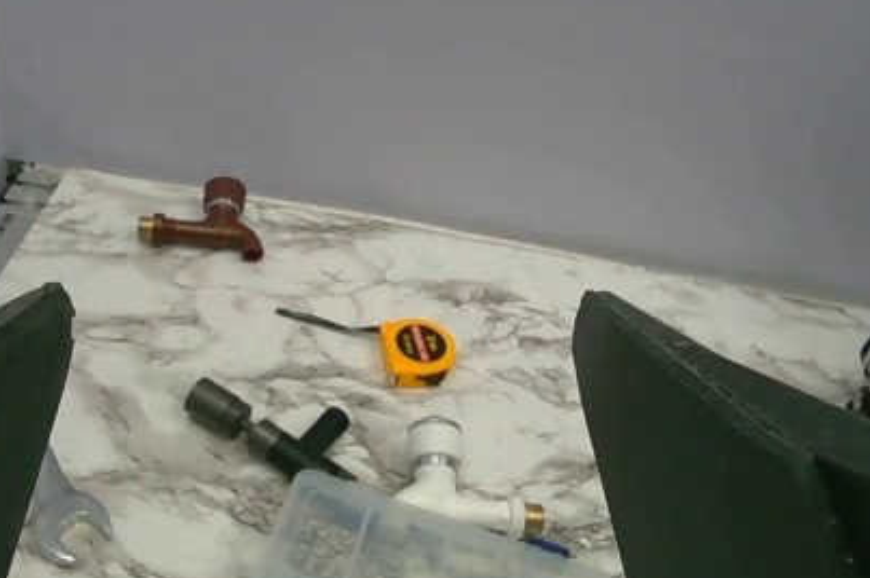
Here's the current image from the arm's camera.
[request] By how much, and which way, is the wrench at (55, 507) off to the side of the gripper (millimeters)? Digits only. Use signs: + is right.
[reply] -181
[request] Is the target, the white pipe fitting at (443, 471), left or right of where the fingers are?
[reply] right
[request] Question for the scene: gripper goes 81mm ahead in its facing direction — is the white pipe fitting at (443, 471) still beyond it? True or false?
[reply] True.
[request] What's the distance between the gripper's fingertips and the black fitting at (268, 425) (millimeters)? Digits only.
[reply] 442
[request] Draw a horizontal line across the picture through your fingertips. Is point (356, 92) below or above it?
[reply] Above.
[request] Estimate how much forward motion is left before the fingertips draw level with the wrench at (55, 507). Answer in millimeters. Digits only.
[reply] 109
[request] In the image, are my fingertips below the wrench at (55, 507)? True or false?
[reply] False.
